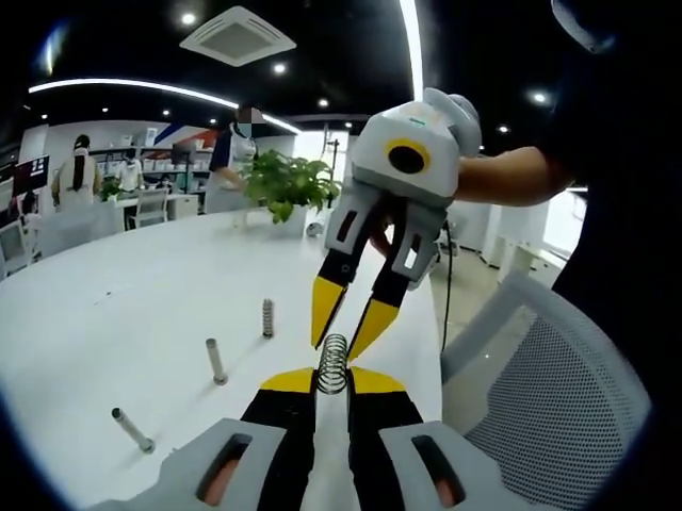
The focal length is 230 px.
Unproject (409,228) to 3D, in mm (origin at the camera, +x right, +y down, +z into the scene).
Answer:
(54, -26, 157)

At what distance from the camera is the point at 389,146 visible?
11.9 centimetres

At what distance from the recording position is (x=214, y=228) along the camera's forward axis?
0.87 meters

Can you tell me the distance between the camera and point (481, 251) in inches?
185.58

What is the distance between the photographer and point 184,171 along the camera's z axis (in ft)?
10.66

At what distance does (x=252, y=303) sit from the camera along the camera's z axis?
1.201ft

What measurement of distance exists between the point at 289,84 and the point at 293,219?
154.91 inches

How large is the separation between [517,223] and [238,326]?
5.20m

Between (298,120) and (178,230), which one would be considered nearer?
(178,230)

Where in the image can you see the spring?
(333,363)

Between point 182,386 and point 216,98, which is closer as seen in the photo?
point 182,386

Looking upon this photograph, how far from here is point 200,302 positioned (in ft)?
1.11

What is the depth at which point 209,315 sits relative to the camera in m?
0.31

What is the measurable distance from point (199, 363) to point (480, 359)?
36.4 cm

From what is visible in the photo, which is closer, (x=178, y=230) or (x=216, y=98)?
(x=178, y=230)

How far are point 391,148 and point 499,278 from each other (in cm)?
450.1

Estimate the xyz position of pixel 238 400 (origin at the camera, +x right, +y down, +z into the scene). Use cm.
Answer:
(-10.0, 13.9, 18.3)

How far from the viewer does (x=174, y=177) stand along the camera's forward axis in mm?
3337
